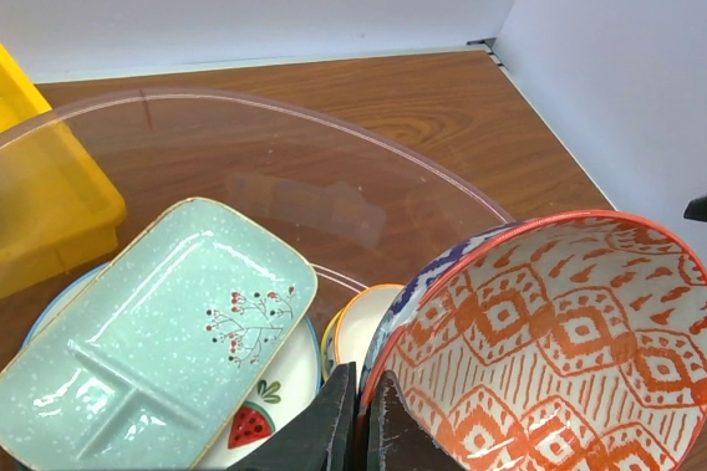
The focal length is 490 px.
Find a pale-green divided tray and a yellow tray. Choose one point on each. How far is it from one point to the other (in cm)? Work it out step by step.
Pale-green divided tray: pixel (149, 334), depth ≈ 35.0 cm
Yellow tray: pixel (37, 199), depth ≈ 32.7 cm
Offset across the image ≈ 11.4 cm
Depth offset = 35.0 − 32.7 = 2.3 cm
Distance = √(offset across the image² + depth offset²) = √(11.4² + 2.3²) = 11.6 cm
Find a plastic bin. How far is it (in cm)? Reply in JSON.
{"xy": [238, 101], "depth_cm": 35.6}
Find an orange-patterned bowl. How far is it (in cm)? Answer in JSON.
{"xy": [553, 353], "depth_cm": 18.2}
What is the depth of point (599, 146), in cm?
74.8
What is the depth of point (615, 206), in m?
0.754
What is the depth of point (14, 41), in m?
0.494
